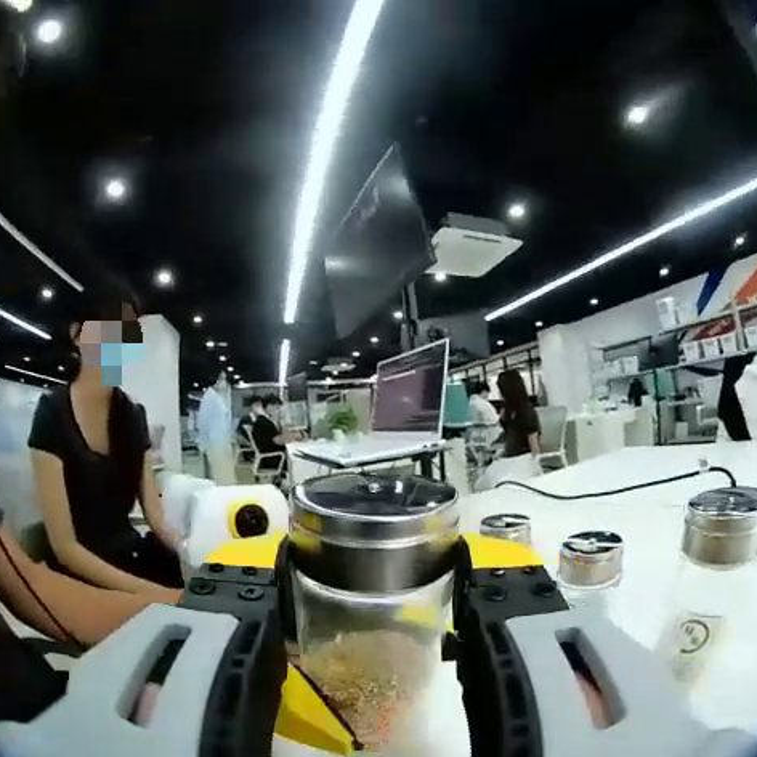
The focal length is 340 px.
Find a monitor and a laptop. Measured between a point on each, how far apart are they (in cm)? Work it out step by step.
Monitor: pixel (411, 377), depth ≈ 89.4 cm
Laptop: pixel (406, 416), depth ≈ 87.9 cm
Difference in the image plane ≈ 10.2 cm
Depth difference = 89.4 − 87.9 = 1.5 cm
Straight-line distance = √(difference in the image plane² + depth difference²) = √(10.2² + 1.5²) = 10.3 cm
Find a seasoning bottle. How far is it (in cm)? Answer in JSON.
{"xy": [589, 554], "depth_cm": 15.4}
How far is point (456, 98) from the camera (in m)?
1.643
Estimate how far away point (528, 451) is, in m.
2.222
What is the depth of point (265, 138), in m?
1.915
